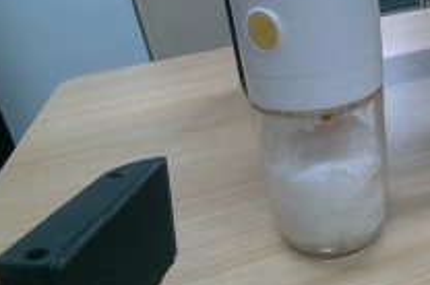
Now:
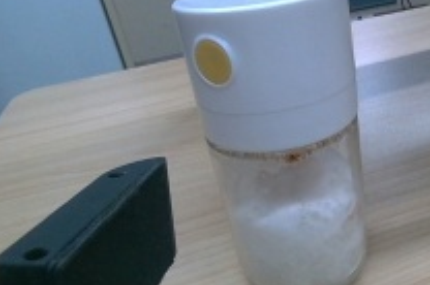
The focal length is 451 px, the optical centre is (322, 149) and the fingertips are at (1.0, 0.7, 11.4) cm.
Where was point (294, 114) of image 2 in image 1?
[329, 78]
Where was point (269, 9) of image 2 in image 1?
out of view
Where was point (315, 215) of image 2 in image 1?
[343, 172]
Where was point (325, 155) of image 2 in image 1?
[354, 118]
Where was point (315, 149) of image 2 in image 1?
[345, 111]
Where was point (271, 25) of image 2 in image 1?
[313, 0]
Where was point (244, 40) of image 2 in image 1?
[291, 12]
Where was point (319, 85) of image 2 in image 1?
[351, 53]
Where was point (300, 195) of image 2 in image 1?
[331, 153]
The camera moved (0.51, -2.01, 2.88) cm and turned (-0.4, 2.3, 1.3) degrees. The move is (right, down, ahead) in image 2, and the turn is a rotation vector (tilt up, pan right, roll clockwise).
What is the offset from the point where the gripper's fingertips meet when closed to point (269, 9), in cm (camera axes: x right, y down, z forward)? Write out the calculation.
In image 1: out of view, so can't triangulate
Depth: about 17.2 cm
Right of the camera = (x - centre x) * depth / focal length = (269 - 322) * 17.2 / 451 = -2.0 cm
Down from the camera = (y - centre y) * depth / focal length = (9 - 149) * 17.2 / 451 = -5.3 cm
From the fingertips = (right, down, depth) - fingertips = (-2.0, -5.3, 17.2) - (1.0, 0.7, 11.4) = (-3.0, -6.0, 5.8) cm
Between the fingers? no
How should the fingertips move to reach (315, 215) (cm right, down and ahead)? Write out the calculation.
In image 1: (343, 172)
Lens distortion: small
Without the rotation = (343, 172) rotated by (0.4, -2.3, -1.3) degrees = (325, 169)
Shift in y = 169 - 215 = -46 px
Pixels from centre = 169 - 149 = 20 px
Depth = (focal length * move down - pixels from centre * move ahead) / shift = (451 * (-2.01) - 20 * 2.88) / (-46) = (-906.51 - 57.6) / (-46) = -964.11 / (-46) = 21.0 cm
Right of the camera = (x - centre x) * depth / focal length = (315 - 322) * 21.0 / 451 = -0.3 cm
Down from the camera = (y - centre y) * depth / focal length = (215 - 149) * 21.0 / 451 = 3.1 cm
From the fingertips = (right, down, depth) - fingertips = (-0.3, 3.1, 21.0) - (1.0, 0.7, 11.4) = (-1.3, 2.4, 9.6) cm
Between the fingers? no
